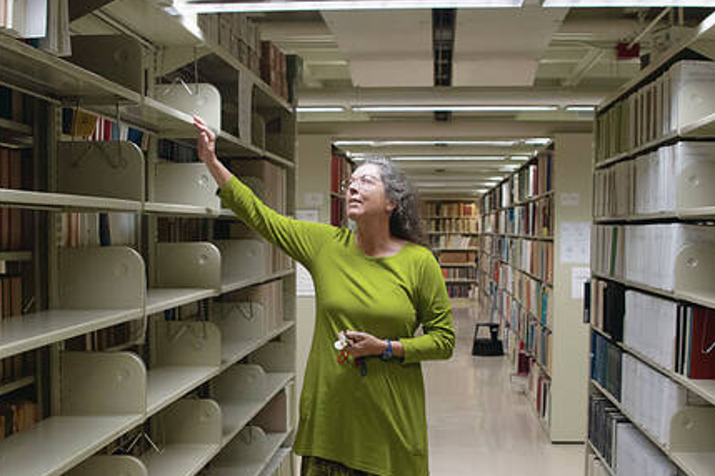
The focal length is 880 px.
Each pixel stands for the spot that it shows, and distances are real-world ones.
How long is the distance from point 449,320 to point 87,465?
118 centimetres

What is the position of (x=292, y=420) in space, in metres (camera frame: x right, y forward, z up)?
(-0.36, 4.83, -1.01)

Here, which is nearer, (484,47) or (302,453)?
(302,453)

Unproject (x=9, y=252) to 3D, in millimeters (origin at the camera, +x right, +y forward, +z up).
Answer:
(-898, 2259, -37)

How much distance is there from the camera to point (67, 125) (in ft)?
8.67

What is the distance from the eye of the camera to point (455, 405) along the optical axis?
7659 mm

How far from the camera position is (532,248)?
8.09 metres

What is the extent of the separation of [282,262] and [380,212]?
5.82ft

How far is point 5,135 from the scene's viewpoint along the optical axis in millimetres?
2297

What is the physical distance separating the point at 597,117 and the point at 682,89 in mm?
1533

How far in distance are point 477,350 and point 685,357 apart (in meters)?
7.81

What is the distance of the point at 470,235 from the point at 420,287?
1730 cm

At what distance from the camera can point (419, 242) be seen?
2.87m

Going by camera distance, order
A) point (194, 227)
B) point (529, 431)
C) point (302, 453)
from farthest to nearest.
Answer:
point (529, 431), point (194, 227), point (302, 453)

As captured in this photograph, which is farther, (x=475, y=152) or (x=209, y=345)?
(x=475, y=152)

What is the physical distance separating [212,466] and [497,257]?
9248mm

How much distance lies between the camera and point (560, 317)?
6.31 m

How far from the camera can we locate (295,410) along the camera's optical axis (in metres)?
5.41

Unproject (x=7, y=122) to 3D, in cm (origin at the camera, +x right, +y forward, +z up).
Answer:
(-90, 227, 30)

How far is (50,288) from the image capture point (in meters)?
2.40

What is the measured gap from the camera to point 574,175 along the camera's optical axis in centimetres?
639

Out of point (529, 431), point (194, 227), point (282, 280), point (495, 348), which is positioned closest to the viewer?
point (194, 227)
